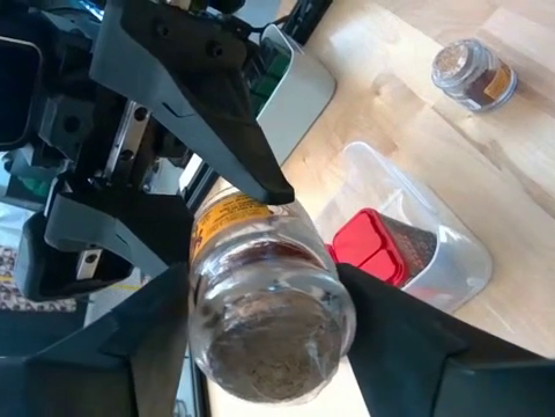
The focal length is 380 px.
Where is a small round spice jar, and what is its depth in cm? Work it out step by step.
Pixel: (474, 77)
Edges: (442, 50), (504, 102)
Size in the image = sqrt((504 - 442)^2 + (102 - 50)^2) = 81 px
Physical size ≈ 6.4 cm
Distance = focal length * physical size / size in the image = 380 * 6.4 / 81 = 30.0 cm
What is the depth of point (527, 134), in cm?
27.8
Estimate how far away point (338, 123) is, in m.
0.480
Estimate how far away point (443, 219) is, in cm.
32.0
